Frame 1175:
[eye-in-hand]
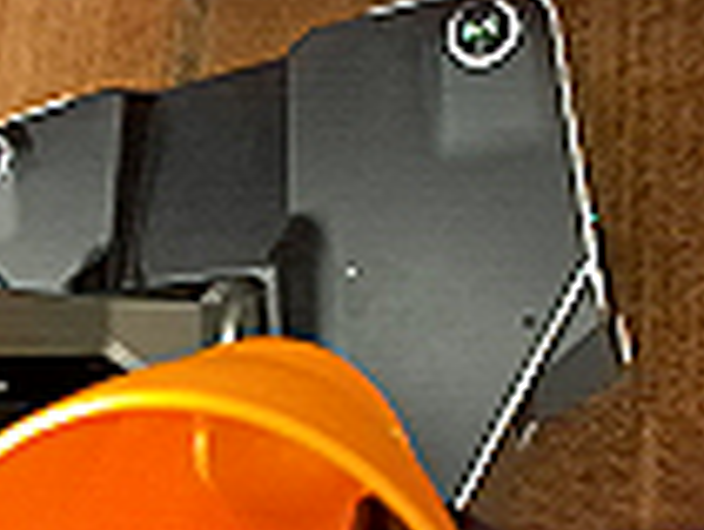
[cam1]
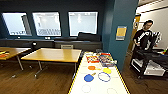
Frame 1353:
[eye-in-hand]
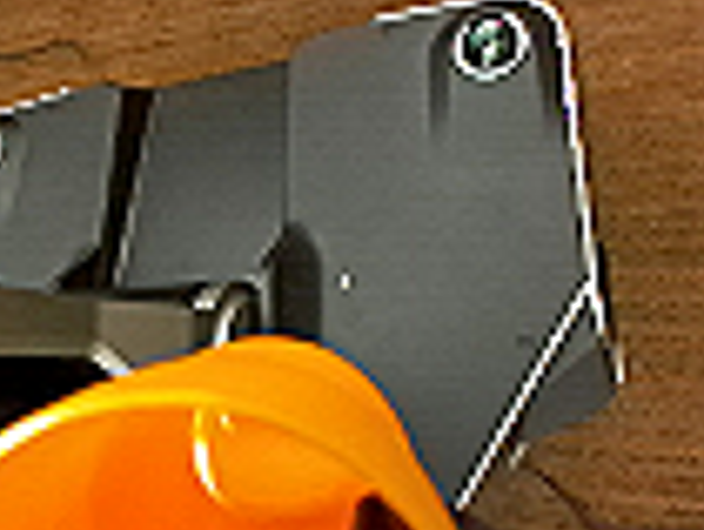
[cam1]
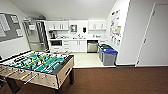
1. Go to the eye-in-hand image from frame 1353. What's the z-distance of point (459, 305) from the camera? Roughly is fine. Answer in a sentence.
In camera coordinates, point (459, 305) has a depth of 44 centimeters.
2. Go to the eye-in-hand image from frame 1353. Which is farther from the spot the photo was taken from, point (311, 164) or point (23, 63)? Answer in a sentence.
Seen from the camera, of point (311, 164) and point (23, 63) the further one is point (23, 63).
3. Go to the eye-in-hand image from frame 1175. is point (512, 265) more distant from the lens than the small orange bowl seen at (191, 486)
Yes
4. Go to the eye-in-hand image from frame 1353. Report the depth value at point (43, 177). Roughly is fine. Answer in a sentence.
From the lens, point (43, 177) is about 61 centimeters away.
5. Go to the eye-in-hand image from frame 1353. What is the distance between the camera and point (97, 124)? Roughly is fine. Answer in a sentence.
The camera is separated from point (97, 124) by 60 centimeters.
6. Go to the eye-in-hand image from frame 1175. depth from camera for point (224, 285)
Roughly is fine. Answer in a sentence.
Point (224, 285) has a depth from the camera of 47 centimeters.
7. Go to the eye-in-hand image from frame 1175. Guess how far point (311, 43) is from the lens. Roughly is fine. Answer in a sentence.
The distance from the camera to point (311, 43) is 53 centimeters.
